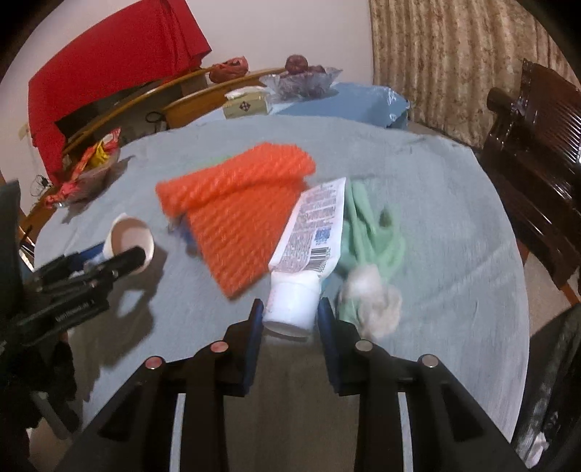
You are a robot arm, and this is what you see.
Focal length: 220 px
I want to know how far pixel <170, 405> is from the camera. Tell me briefly.
That's 5.5 cm.
What is the depth value of pixel <254, 254>? Tell me briefly.
About 16.2 cm from the camera.
Give me the depth of pixel <307, 58>. Tell me briefly.
I'd say 139.5 cm.
Please give distance of pixel <214, 395> from pixel <170, 405>. Tell me briefly.
roughly 2.3 cm
Which of these is closer to the viewer: pixel <314, 181> or pixel <126, 256>? Tell me briefly.
Going with pixel <126, 256>.
Check whether the distance from the camera to pixel <173, 371> exceeds 3 cm. Return a boolean.
True
Can you estimate how far pixel <254, 254> is from pixel <307, 58>? Tell me briefly.
204.3 cm
